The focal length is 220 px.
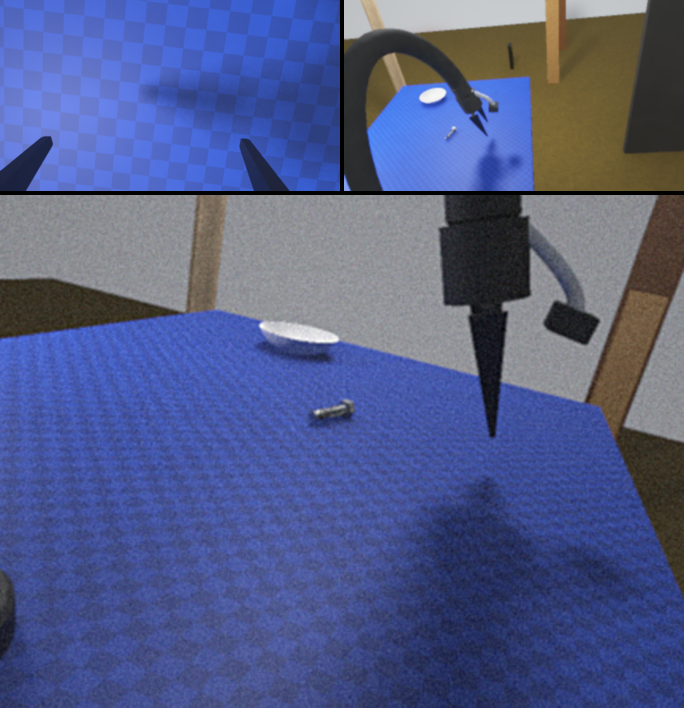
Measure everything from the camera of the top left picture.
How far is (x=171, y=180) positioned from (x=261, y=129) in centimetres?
7.1

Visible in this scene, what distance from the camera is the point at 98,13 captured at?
140mm

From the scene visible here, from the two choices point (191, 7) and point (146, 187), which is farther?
point (146, 187)

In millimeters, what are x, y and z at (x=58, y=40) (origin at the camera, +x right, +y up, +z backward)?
(-72, 35, -143)

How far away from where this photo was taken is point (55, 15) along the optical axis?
141mm

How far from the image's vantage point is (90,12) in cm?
14.0

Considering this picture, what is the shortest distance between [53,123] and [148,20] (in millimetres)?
96

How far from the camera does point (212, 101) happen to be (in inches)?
5.78

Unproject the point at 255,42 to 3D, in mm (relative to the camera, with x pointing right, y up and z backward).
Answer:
(54, 33, -140)

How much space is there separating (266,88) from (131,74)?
89mm

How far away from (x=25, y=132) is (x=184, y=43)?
0.12 m

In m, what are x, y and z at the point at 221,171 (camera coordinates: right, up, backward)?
(0.036, -0.053, -0.154)

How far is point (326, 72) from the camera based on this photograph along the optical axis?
142 mm

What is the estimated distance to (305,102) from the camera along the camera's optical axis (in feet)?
0.48

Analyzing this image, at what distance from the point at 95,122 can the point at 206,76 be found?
81 mm

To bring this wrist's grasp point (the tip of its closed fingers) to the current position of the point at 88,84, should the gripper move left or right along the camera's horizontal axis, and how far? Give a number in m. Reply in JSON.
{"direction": "left", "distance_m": 0.044}

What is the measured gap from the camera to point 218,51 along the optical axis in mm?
141

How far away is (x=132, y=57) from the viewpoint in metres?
0.14

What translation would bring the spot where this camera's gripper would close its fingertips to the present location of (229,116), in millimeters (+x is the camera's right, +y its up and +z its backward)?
(50, 6, -53)

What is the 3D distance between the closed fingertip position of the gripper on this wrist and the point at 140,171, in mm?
72

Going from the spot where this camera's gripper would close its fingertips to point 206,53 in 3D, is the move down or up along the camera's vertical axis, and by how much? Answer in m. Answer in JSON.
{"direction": "up", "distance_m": 0.046}

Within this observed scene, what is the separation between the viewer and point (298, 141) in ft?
0.49
